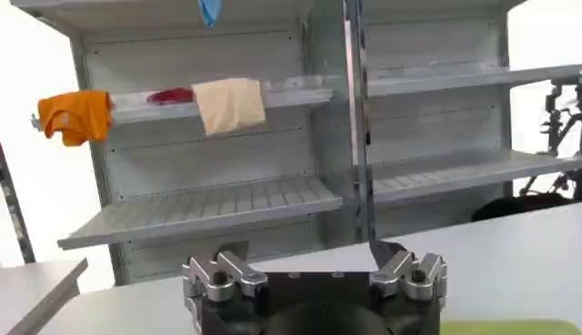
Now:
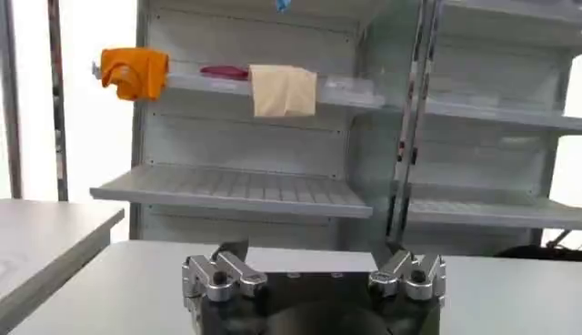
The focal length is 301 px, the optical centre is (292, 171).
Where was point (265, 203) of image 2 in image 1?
[237, 216]
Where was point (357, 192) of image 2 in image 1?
[328, 184]
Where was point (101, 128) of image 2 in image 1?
[64, 175]
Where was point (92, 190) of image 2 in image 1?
[61, 242]
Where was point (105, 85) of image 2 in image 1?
[48, 135]
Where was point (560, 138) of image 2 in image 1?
[511, 90]
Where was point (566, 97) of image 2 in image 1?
[509, 51]
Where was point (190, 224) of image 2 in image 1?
[174, 250]
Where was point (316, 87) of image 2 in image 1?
[261, 95]
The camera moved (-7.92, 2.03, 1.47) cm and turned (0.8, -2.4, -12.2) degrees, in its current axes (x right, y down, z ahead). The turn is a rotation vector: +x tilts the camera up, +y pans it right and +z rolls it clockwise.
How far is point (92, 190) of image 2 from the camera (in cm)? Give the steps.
Same point in image 1: (61, 242)
Lens distortion: small
Corrected for the turn = (61, 242) rotated by (-0.8, 2.4, 12.2) degrees = (70, 196)
Parallax in x = 70 − 92 = -22 px
Pixels from centre = 70 − 292 = -222 px
Depth = (focal length × move right − pixels from centre × move ahead) / parallax = (301 × (-7.92) − (-222) × 1.47) / (-22) = (-2383.92 − (-326.34)) / (-22) = -2057.58 / (-22) = 93.5 cm
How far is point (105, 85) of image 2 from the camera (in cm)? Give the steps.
Same point in image 1: (48, 135)
Lens distortion: small
Corrected for the turn = (48, 135) rotated by (-0.8, 2.4, 12.2) degrees = (81, 93)
Parallax in x = 81 − 105 = -24 px
Pixels from centre = 81 − 292 = -211 px
Depth = (focal length × move right − pixels from centre × move ahead) / parallax = (301 × (-7.92) − (-211) × 1.47) / (-24) = (-2383.92 − (-310.17)) / (-24) = -2073.75 / (-24) = 86.4 cm
